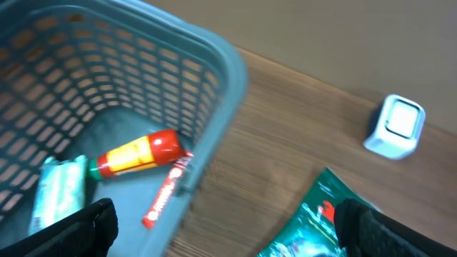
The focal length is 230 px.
Is the gripper pointing at the basket located at (178, 32) tightly enough, meaning within 3 centimetres?
Nope.
How much more forward travel do the fingers need to be level with the basket located at (178, 32) (centimetres)? No need to be exact.
22 centimetres more.
